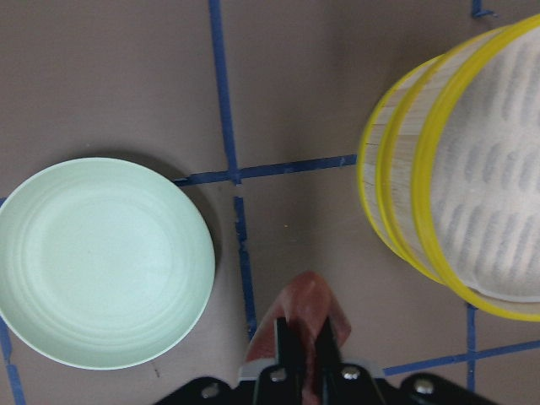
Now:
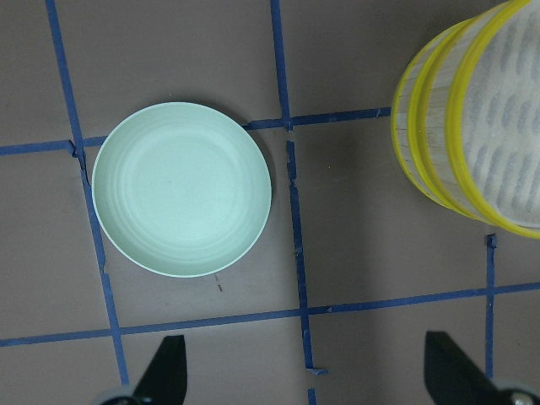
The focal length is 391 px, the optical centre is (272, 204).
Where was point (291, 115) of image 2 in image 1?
[239, 166]
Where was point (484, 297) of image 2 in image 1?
[465, 363]
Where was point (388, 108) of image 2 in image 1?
[354, 155]
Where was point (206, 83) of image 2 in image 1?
[132, 131]
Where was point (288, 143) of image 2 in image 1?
[235, 199]
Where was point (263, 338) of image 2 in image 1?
out of view
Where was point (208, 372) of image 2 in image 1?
out of view
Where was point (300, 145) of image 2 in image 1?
[251, 201]
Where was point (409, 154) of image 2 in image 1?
[378, 214]
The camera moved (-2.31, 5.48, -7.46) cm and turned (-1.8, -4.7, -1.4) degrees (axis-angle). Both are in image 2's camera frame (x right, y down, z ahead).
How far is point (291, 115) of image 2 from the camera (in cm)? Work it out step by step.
Same point in image 1: (239, 166)
Lens distortion: small
Without the rotation = (239, 166) rotated by (1.8, 4.7, 1.4) degrees = (272, 153)
Disparity in y = 153 - 115 = 38 px
Pixels from centre = 153 - 204 = -51 px
Depth = (focal length × move down - pixels from centre × move ahead) / disparity = (391 × 5.48 - (-51) × (-7.46)) / 38 = (2142.68 - 380.46) / 38 = 1762.22 / 38 = 46.4 cm
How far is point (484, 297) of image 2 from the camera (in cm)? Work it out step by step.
Same point in image 1: (465, 363)
Lens distortion: small
Without the rotation = (465, 363) rotated by (1.8, 4.7, 1.4) degrees = (500, 361)
Disparity in y = 361 - 297 = 64 px
Pixels from centre = 361 - 204 = 157 px
Depth = (focal length × move down - pixels from centre × move ahead) / disparity = (391 × 5.48 - 157 × (-7.46)) / 64 = (2142.68 - (-1171.22)) / 64 = 3313.9 / 64 = 51.8 cm
